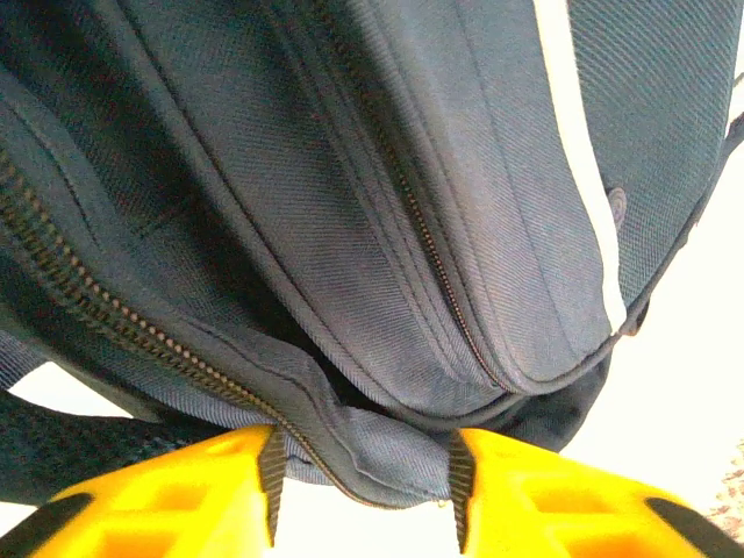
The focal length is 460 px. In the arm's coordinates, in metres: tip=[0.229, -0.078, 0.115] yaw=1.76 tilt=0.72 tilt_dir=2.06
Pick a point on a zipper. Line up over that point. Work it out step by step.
Zipper: at (117, 327)
Spot straight below the gripper: (334, 424)
Gap right in the image ≈ -0.039 m
Gap up in the image ≈ 0.031 m
Image right, in the arm's axes = (cos(yaw), sin(yaw)) = (cos(1.76), sin(1.76)) = (-0.188, 0.982)
Image up, in the arm's axes = (-sin(yaw), cos(yaw)) = (-0.982, -0.188)
Move = gap right × image right + gap up × image up = -0.039 × (-0.188, 0.982) + 0.031 × (-0.982, -0.188) = (-0.023, -0.044) m
New position = tip + move = (0.229, -0.078) + (-0.023, -0.044) = (0.206, -0.122) m
Distance to move = √((-0.023)² + (-0.044)²) = 0.050 m
Lined up before moving (within 0.02 m)? 0.050 ≥ 0.02, so no
